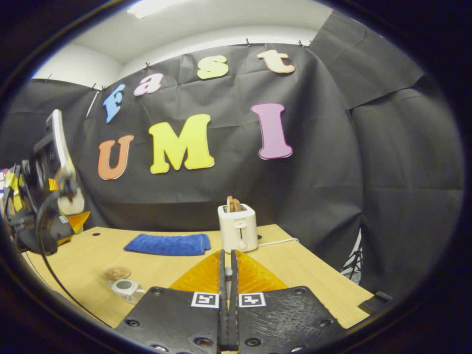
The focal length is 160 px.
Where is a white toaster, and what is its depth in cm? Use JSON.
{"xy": [237, 227], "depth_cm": 48.9}
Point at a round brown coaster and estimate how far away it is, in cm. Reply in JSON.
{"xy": [117, 272], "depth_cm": 31.7}
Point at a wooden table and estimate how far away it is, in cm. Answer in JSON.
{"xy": [307, 275], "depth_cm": 29.2}
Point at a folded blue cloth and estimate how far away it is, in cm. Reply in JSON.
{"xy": [166, 244], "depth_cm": 56.3}
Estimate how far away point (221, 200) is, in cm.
73.5
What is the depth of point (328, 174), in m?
0.608
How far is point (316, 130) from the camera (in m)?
0.621
